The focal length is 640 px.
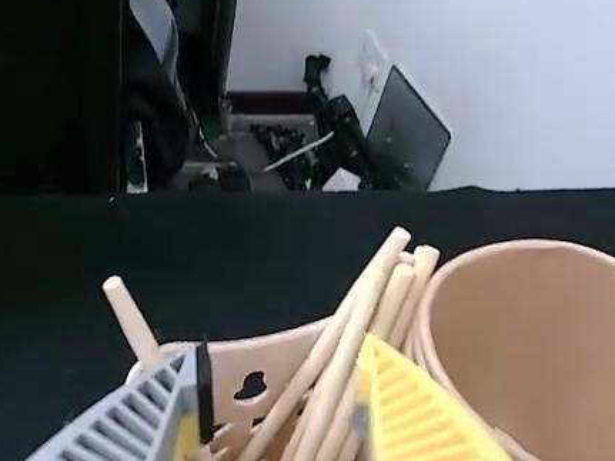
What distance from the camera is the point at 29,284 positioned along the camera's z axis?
38.3cm

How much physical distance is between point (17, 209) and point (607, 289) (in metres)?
0.367

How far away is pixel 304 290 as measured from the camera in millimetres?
420

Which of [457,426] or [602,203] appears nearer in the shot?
[457,426]

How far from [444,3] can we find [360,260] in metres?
0.835

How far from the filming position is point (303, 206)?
48.4cm

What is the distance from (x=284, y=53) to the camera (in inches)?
62.81

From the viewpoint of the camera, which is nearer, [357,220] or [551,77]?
[357,220]

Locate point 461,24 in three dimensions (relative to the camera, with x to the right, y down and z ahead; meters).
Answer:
(0.255, -0.341, 1.111)

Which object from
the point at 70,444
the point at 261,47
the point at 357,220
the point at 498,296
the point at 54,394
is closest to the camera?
the point at 70,444

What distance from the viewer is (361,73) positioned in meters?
1.465

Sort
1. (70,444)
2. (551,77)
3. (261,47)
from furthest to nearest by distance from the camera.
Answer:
(261,47) > (551,77) > (70,444)

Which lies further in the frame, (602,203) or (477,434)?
(602,203)

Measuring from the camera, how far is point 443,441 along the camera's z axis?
0.096 m

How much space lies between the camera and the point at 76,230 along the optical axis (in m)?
0.425

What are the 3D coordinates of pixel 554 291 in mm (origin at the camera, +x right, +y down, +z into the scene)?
(81, 20, 219)

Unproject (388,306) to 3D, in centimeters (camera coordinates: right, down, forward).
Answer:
(2.4, 2.3, 19.4)

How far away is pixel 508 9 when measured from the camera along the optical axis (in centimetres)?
100.5

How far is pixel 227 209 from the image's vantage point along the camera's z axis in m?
0.467

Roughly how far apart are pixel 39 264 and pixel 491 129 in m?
0.842

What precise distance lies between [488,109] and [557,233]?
0.606m

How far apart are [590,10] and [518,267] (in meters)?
0.767

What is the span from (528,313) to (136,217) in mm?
294
